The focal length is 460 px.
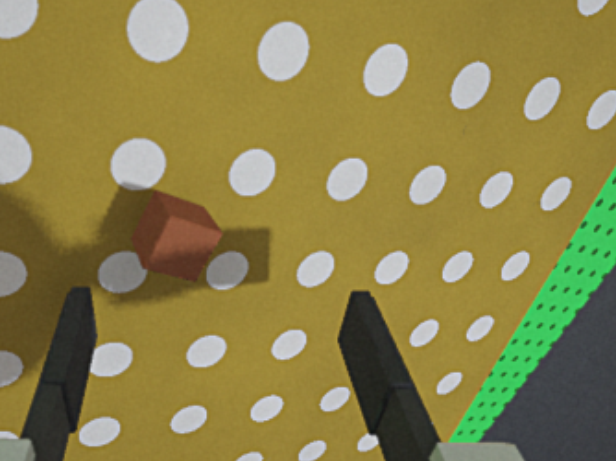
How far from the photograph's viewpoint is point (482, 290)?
22.7 centimetres

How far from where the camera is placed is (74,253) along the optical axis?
118 millimetres

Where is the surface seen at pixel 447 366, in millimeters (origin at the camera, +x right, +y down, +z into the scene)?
(64, 65, 247)

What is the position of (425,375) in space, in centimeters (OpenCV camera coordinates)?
(5.3, 6.9, 24.2)

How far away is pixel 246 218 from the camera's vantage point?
0.469ft

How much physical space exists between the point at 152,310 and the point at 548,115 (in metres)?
0.157

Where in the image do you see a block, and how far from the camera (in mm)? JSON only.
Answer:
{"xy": [176, 236], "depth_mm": 114}

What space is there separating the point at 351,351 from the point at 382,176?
0.060m

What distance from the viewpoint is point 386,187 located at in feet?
0.546

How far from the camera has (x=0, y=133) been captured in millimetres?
94

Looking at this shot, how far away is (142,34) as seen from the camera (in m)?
0.101

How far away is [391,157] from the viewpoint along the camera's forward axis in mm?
161

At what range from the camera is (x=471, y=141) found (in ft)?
0.577
